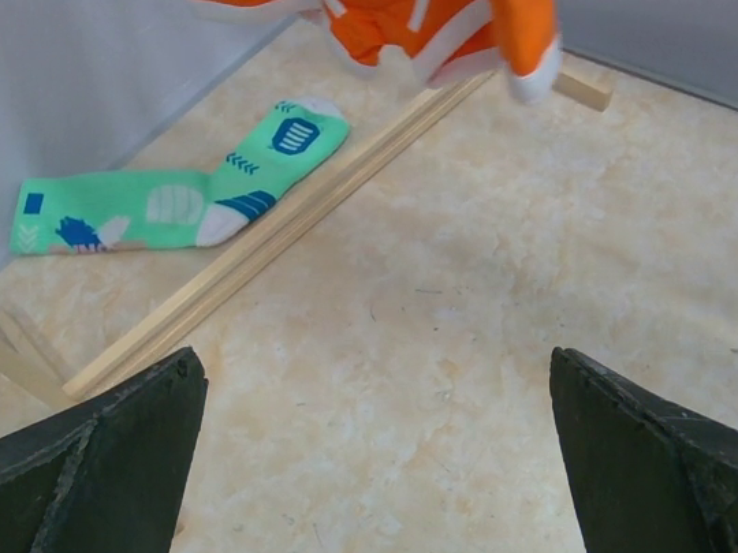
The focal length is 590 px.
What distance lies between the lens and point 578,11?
2.437ft

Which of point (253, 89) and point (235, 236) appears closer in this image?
point (235, 236)

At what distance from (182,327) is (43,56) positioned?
299 mm

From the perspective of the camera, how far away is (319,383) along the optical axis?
499mm

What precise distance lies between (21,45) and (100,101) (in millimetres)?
99

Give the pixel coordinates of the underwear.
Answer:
[496, 7]

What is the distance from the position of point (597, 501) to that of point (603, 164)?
55.4 centimetres

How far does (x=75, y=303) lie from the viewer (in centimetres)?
56.3

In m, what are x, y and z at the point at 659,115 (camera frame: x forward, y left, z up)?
(0.640, -0.317, 0.176)

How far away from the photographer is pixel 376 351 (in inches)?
20.13

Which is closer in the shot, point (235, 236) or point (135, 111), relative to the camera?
point (235, 236)

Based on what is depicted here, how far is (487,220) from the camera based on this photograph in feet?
1.902

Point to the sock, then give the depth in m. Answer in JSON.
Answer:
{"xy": [183, 205], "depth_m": 0.591}

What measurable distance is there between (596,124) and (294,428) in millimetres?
451

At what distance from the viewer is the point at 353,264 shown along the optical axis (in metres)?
0.563

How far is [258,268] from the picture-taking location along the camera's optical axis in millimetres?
561

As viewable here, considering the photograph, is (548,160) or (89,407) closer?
(89,407)

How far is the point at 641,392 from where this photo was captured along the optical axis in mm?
110

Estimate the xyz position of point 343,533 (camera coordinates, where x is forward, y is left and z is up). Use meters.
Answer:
(0.433, 0.019, -0.190)
